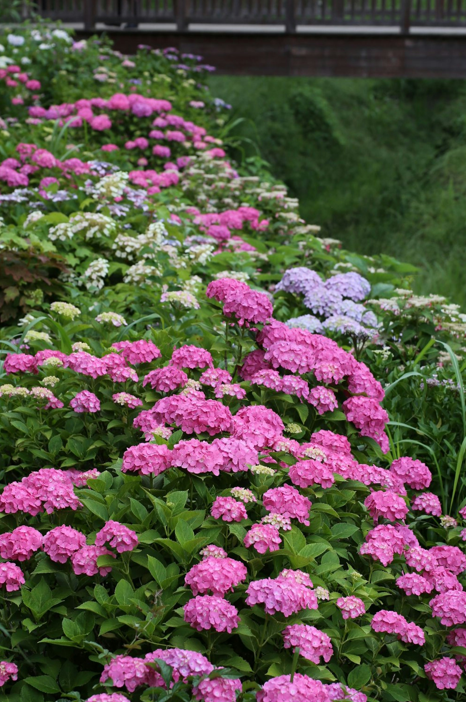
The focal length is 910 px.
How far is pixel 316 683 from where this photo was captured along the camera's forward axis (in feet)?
6.42

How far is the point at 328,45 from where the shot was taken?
1124 cm

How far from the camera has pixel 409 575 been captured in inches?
102

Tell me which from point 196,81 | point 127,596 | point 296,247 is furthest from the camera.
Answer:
point 196,81

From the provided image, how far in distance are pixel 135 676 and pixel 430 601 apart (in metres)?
1.00

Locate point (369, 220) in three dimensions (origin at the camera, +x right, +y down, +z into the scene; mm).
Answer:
(1949, -1859, 13148)

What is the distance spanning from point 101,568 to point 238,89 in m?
13.0

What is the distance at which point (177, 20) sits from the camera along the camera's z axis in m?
11.5

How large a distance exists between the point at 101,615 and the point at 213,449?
533 mm

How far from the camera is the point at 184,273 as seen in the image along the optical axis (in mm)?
4290

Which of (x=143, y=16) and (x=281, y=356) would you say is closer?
(x=281, y=356)

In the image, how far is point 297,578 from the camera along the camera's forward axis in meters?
2.25

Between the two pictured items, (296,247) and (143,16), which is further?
(143,16)

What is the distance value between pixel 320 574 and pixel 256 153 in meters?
10.3

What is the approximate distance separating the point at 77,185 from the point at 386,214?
8.47m

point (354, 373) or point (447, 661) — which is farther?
point (354, 373)

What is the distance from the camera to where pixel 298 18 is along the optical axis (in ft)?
37.0

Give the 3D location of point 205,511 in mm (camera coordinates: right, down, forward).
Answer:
(-77, 449, 2519)

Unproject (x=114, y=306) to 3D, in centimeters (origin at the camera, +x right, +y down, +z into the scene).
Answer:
(-53, -20, 408)

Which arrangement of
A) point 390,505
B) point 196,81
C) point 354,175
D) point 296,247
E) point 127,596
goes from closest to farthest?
point 127,596
point 390,505
point 296,247
point 196,81
point 354,175

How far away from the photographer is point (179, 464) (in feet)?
8.12

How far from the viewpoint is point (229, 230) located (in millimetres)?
5641

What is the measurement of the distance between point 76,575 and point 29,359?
1058mm
